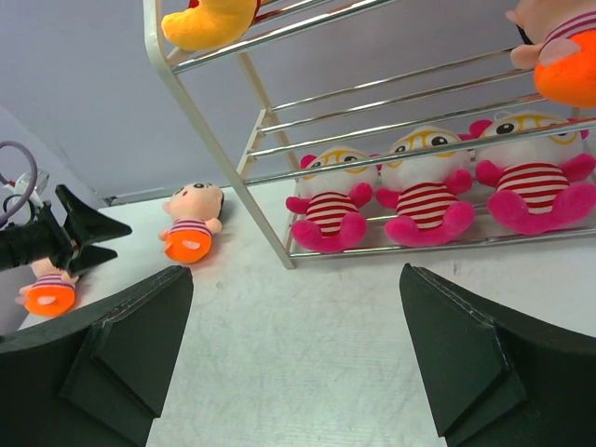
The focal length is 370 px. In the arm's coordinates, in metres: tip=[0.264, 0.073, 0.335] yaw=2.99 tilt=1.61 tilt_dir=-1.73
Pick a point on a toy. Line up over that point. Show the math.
Toy: at (421, 188)
Where the gripper would land: (413, 443)
Gap right in the picture: about 0.081 m
Gap up in the picture: about 0.279 m
Picture right, in the arm's axes = (cos(yaw), sin(yaw)) = (cos(2.99), sin(2.99)) = (-0.989, 0.151)
Picture up, in the arm's axes = (-sin(yaw), cos(yaw)) = (-0.151, -0.989)
Move = gap right * picture right + gap up * picture up = 0.081 * (-0.989, 0.151) + 0.279 * (-0.151, -0.989) = (-0.122, -0.264) m
New position = tip + move = (0.264, 0.073) + (-0.122, -0.264) = (0.142, -0.191) m
Length of the move = sqrt((-0.122)^2 + (-0.264)^2) = 0.291 m
Lined up already (within 0.02 m)? 0.291 >= 0.02, so no
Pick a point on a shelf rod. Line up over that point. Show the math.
Shelf rod: at (371, 106)
Where the gripper would land: (413, 443)
Gap right in the picture: about 0.045 m, after correcting for the viewing angle (in raw pixels, the point is left of the landing spot)
Gap up in the picture: about 0.360 m
Picture right, in the arm's axes = (cos(yaw), sin(yaw)) = (cos(2.99), sin(2.99)) = (-0.989, 0.151)
Picture up, in the arm's axes = (-sin(yaw), cos(yaw)) = (-0.151, -0.989)
Move = gap right * picture right + gap up * picture up = 0.045 * (-0.989, 0.151) + 0.360 * (-0.151, -0.989) = (-0.099, -0.349) m
New position = tip + move = (0.264, 0.073) + (-0.099, -0.349) = (0.165, -0.276) m
Length of the move = sqrt((-0.099)^2 + (-0.349)^2) = 0.363 m
Lined up already (within 0.02 m)? 0.363 >= 0.02, so no
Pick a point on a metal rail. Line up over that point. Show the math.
Metal rail: at (582, 125)
Where the gripper would land: (413, 443)
Gap right in the picture: about 0.226 m
Gap up in the picture: about 0.209 m
Picture right, in the arm's axes = (cos(yaw), sin(yaw)) = (cos(2.99), sin(2.99)) = (-0.989, 0.151)
Picture up, in the arm's axes = (-sin(yaw), cos(yaw)) = (-0.151, -0.989)
Move = gap right * picture right + gap up * picture up = 0.226 * (-0.989, 0.151) + 0.209 * (-0.151, -0.989) = (-0.255, -0.173) m
New position = tip + move = (0.264, 0.073) + (-0.255, -0.173) = (0.009, -0.100) m
Length of the move = sqrt((-0.255)^2 + (-0.173)^2) = 0.308 m
Lined up already (within 0.02 m)? 0.308 >= 0.02, so no
